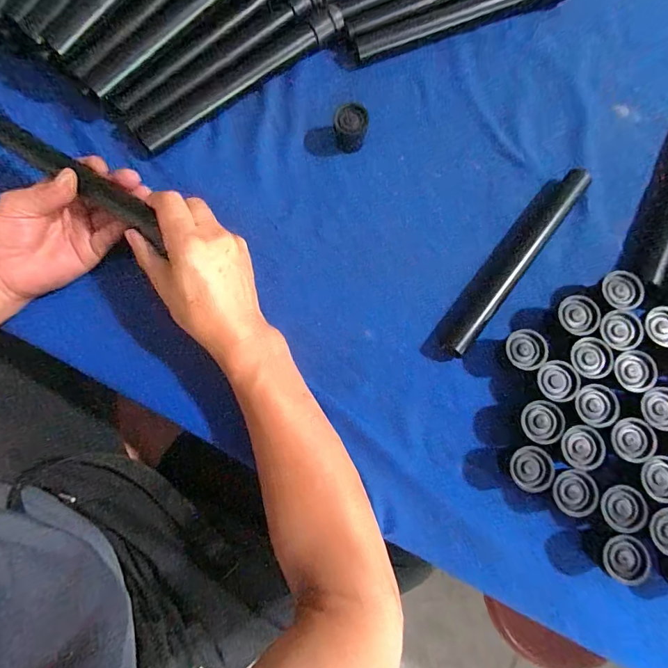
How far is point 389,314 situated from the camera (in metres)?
0.386

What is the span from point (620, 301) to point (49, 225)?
1.679 feet

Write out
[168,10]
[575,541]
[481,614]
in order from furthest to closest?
[481,614], [168,10], [575,541]

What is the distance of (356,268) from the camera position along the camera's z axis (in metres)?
0.397

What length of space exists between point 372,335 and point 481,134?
0.799ft

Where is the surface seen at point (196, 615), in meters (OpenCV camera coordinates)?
(-0.142, 0.292, 0.403)

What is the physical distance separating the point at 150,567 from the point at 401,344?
343mm

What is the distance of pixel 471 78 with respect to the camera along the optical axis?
0.421m

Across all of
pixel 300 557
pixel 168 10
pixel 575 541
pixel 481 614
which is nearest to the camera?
pixel 300 557

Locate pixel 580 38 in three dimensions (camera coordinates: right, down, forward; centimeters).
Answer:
(26.9, -32.2, 42.7)

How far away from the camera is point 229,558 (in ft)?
1.384

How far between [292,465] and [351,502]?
52 millimetres

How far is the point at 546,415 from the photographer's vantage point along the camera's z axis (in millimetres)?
327

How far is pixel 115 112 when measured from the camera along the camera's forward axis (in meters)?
0.403

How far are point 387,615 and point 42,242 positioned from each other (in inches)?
16.06

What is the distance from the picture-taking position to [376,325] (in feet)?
1.259

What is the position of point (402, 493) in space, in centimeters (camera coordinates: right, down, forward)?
(6.0, 14.0, 34.1)

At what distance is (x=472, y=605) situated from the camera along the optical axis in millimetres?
876

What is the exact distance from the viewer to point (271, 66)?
0.415m

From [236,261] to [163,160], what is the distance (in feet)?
0.602

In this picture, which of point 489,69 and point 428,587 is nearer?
point 489,69

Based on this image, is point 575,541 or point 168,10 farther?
point 168,10
